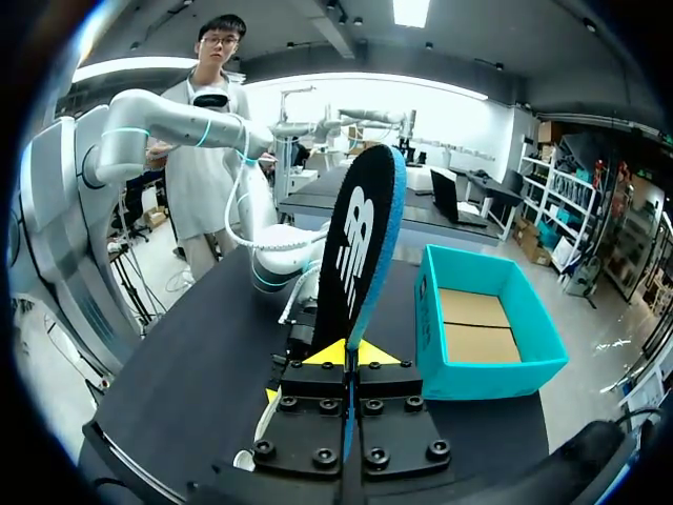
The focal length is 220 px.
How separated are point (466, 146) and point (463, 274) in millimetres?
4355

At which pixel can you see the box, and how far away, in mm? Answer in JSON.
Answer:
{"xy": [484, 380], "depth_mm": 284}

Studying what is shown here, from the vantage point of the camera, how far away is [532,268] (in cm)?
232.2

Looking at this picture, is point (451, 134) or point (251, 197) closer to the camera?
point (251, 197)

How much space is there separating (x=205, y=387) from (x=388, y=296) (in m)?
0.51

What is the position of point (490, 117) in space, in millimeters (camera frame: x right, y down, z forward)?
(2839, -2928, 3212)

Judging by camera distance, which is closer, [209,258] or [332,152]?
[209,258]

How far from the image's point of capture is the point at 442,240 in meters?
1.13

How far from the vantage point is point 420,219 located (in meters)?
1.14

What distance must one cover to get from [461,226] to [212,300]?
1.19m

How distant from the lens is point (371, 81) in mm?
3399

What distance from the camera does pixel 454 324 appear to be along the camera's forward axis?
0.51m

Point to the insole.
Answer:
(358,247)

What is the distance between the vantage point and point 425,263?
0.55 m

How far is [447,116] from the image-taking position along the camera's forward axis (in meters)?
3.46

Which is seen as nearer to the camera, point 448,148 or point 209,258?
point 209,258

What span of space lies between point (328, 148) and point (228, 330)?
4331 mm

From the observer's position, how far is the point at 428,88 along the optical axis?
10.688 ft

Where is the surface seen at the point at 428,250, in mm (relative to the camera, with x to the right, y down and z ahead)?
(193, -21, 545)
